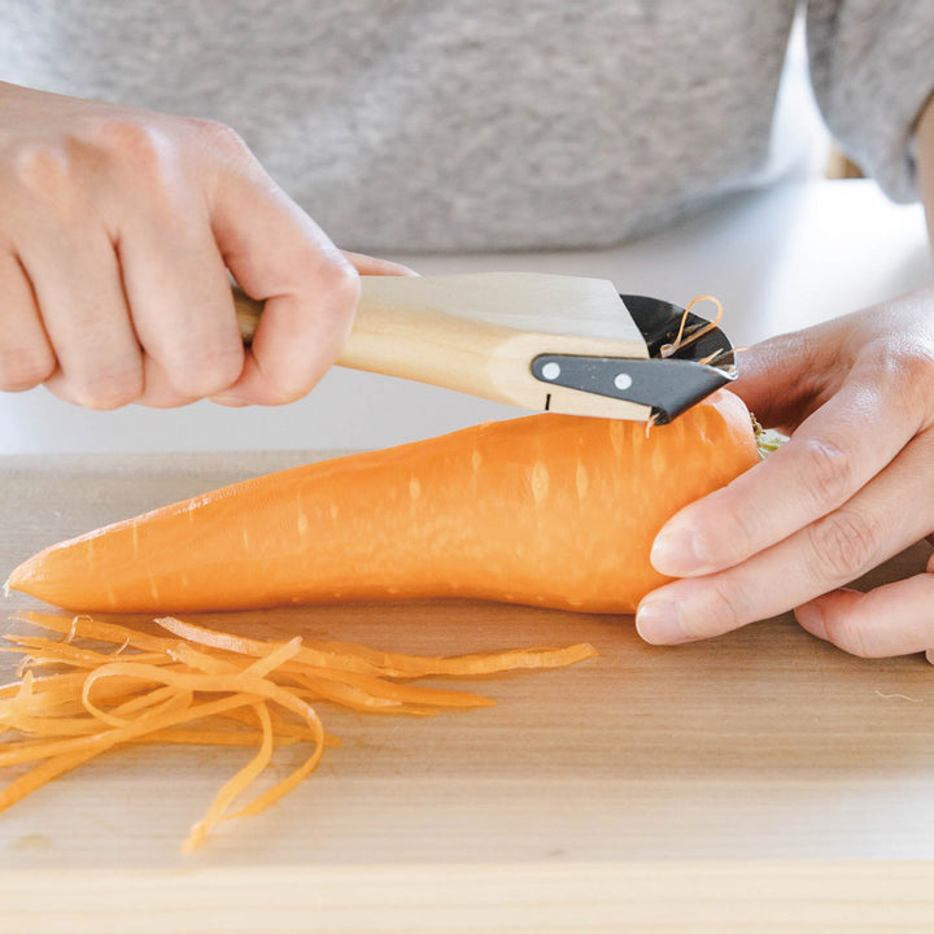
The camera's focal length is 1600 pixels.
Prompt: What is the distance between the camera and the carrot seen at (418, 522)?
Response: 41.6 centimeters or so.

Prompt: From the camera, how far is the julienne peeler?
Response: Its depth is about 35.5 centimeters.

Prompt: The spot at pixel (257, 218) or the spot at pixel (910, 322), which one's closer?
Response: The spot at pixel (257, 218), it seems.

